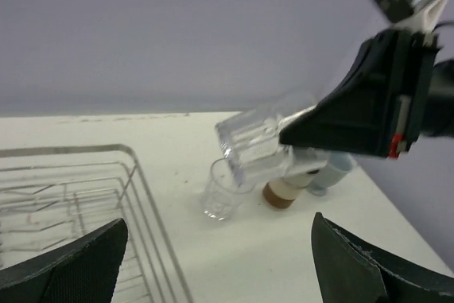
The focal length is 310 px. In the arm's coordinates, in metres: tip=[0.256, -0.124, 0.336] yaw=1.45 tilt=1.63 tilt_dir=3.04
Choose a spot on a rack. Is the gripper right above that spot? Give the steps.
Rack: at (42, 197)
Going straight down, the gripper lands: below the image
Gap right in the image ≈ -0.196 m
Gap up in the image ≈ 0.244 m
Image right, in the arm's axes = (cos(yaw), sin(yaw)) = (cos(1.45), sin(1.45)) = (0.121, 0.993)
Image up, in the arm's axes = (-sin(yaw), cos(yaw)) = (-0.993, 0.121)
Move = gap right · image right + gap up · image up = -0.196 · (0.121, 0.993) + 0.244 · (-0.993, 0.121) = (-0.266, -0.165) m
New position = tip + move = (0.256, -0.124) + (-0.266, -0.165) = (-0.010, -0.289) m
Distance to move = √((-0.266)² + (-0.165)²) = 0.313 m
Lined up (within 0.02 m)? 0.313 ≥ 0.02, so no
